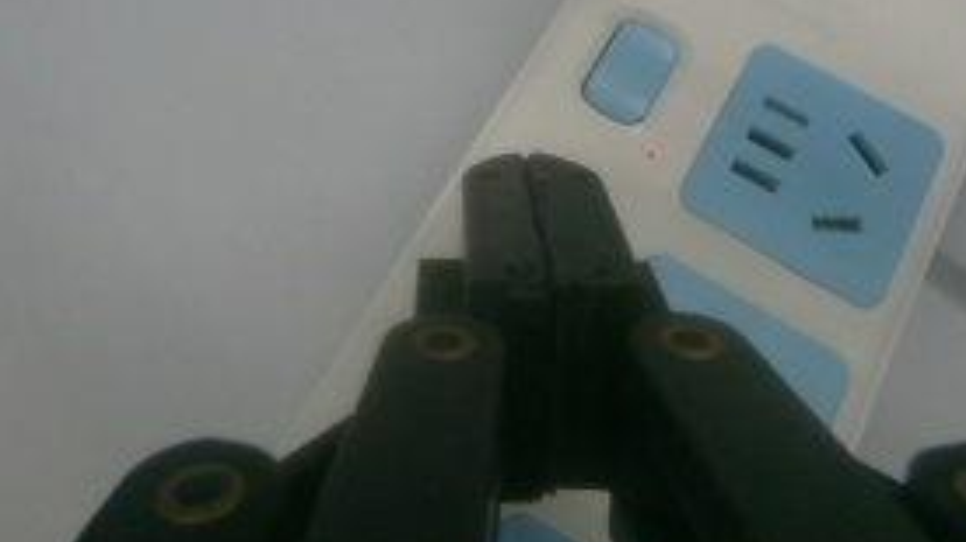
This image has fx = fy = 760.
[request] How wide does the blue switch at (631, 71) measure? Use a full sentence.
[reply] In reality, the blue switch at (631, 71) is 1.1 cm wide.
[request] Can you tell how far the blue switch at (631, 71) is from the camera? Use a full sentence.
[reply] The blue switch at (631, 71) lies at roughly 12.6 cm from the camera.
